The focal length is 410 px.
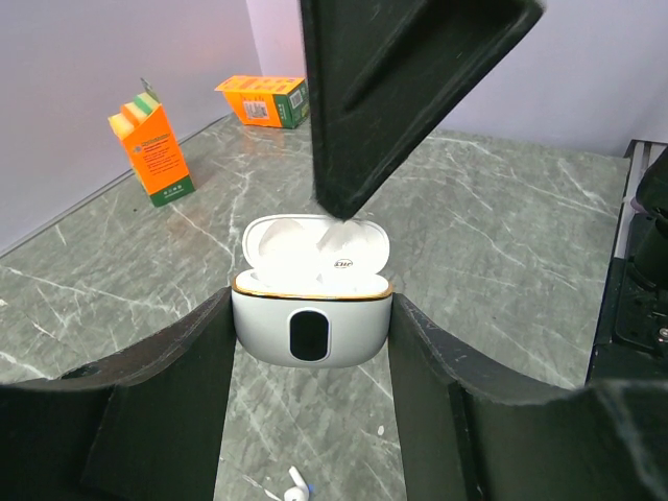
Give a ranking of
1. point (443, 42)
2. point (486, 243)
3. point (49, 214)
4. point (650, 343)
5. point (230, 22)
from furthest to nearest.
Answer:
point (230, 22), point (49, 214), point (486, 243), point (650, 343), point (443, 42)

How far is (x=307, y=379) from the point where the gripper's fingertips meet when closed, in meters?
0.249

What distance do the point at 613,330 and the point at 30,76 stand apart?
77.4 centimetres

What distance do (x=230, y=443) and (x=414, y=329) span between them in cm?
29.4

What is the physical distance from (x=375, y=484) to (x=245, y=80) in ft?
2.354

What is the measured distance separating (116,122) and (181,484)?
594 millimetres

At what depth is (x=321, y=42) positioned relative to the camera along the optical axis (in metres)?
0.115

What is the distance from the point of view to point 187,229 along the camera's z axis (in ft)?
1.864

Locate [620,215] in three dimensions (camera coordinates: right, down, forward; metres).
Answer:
(0.350, -0.046, 0.492)

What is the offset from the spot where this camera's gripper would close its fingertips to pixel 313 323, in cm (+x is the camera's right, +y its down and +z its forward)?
(0.0, 0.4, -2.1)

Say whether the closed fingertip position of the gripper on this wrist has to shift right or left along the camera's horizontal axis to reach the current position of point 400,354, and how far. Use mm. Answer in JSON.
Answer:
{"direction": "right", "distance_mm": 26}

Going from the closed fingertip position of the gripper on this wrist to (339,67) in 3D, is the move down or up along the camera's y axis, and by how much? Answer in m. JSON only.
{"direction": "up", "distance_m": 0.071}

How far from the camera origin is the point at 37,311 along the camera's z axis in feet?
1.584

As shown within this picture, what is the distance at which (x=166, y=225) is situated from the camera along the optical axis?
22.83 inches

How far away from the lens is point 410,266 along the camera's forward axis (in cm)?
46.7

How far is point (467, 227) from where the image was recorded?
1.661 ft

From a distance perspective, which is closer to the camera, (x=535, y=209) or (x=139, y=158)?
(x=535, y=209)

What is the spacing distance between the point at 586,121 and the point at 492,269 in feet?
1.135

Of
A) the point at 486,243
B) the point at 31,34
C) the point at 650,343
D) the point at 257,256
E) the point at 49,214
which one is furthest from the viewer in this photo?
the point at 49,214

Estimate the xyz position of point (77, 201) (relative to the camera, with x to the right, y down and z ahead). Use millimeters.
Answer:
(-424, -85, 673)

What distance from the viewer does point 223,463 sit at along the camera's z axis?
329 mm

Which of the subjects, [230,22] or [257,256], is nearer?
[257,256]

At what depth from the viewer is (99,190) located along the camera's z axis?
2.261 feet

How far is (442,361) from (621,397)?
5.3 cm

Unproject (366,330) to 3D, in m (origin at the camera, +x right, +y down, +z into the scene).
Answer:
(0.011, 0.025, 0.130)

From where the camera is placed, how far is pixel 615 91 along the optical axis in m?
0.572

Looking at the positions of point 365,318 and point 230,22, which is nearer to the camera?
point 365,318
